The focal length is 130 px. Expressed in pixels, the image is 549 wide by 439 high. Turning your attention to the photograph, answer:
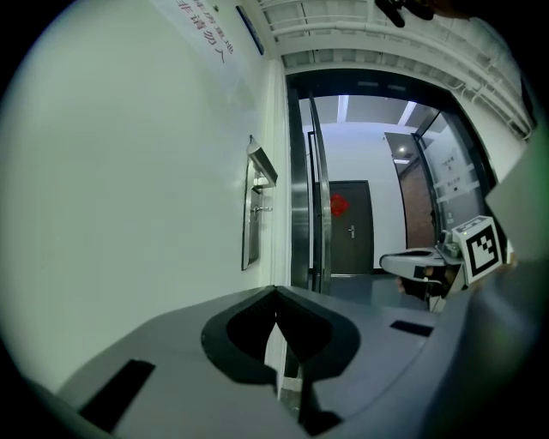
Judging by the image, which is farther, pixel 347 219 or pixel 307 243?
pixel 347 219

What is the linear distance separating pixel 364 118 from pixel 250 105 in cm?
483.3

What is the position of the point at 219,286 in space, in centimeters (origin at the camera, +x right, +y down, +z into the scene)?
(-9.0, 11.1, 19.1)

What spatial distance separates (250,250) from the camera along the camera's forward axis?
0.281 m

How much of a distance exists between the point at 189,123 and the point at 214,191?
0.106 m

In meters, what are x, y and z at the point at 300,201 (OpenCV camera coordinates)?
(0.134, -0.089, 0.630)

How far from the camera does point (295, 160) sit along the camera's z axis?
0.669 metres

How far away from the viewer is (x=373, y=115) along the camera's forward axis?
2.771 m

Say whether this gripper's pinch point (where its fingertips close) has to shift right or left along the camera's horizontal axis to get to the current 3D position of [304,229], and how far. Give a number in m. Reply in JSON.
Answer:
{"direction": "right", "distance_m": 0.141}

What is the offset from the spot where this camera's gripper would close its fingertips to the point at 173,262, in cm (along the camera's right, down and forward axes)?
(-12.2, -0.4, 1.3)

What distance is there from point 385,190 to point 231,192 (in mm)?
3929

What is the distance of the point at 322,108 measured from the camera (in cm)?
306.7

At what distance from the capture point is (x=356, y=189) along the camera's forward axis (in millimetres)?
2938

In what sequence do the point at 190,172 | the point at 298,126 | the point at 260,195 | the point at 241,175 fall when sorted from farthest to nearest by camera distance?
the point at 298,126 > the point at 260,195 > the point at 241,175 > the point at 190,172

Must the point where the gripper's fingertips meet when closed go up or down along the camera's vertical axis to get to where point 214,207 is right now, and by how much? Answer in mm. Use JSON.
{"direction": "up", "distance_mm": 72}

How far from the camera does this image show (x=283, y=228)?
0.394 metres

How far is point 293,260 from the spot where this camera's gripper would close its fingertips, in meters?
0.513

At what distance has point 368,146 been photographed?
9.692 feet

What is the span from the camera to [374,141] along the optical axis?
2913 mm

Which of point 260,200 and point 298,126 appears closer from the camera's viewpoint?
point 260,200

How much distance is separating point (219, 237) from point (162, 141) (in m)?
0.158

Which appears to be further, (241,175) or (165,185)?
(241,175)

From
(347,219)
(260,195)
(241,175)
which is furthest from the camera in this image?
(347,219)

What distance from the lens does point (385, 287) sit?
5.709ft

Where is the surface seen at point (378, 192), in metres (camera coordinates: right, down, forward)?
(2.690, -0.702, 2.752)

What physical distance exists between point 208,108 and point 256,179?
177 millimetres

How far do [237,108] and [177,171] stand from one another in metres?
0.229
